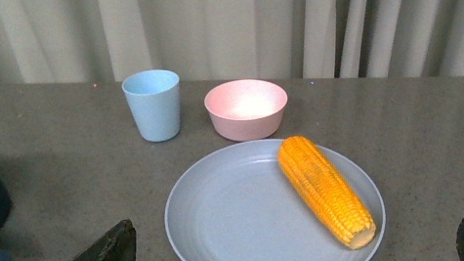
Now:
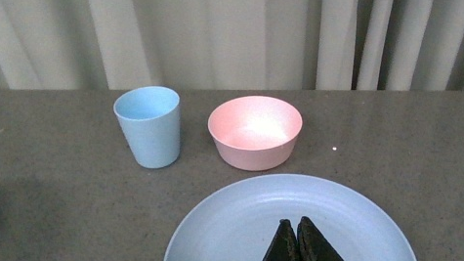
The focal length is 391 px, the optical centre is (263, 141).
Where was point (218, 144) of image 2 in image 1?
[213, 117]
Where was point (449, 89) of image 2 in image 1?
[424, 75]
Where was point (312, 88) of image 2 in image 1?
[299, 77]
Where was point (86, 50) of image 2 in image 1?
[94, 46]
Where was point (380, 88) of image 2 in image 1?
[361, 75]
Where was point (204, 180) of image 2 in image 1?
[201, 150]
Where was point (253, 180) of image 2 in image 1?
[244, 144]
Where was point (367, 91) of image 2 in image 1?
[349, 78]
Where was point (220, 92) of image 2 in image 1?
[216, 81]
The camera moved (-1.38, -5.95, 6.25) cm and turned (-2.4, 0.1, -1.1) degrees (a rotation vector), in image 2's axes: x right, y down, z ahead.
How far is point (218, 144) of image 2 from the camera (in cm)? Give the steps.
In image 1: (213, 117)
Lens distortion: small
Without the rotation = (213, 117) rotated by (2.4, -0.1, 1.1) degrees = (213, 100)
Disparity in y = 100 - 144 = -44 px
Pixels from centre = 100 - 141 = -41 px
Depth = (focal length × move down - pixels from centre × move ahead) / disparity = (391 × (-5.95) - (-41) × 6.25) / (-44) = (-2326.45 - (-256.25)) / (-44) = -2070.2 / (-44) = 47.0 cm
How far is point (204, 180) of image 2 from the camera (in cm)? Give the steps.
In image 1: (201, 150)
Lens distortion: small
Without the rotation = (201, 150) rotated by (2.4, -0.1, 1.1) degrees = (200, 132)
Disparity in y = 132 - 180 = -48 px
Pixels from centre = 132 - 141 = -9 px
Depth = (focal length × move down - pixels from centre × move ahead) / disparity = (391 × (-5.95) - (-9) × 6.25) / (-48) = (-2326.45 - (-56.25)) / (-48) = -2270.2 / (-48) = 47.3 cm
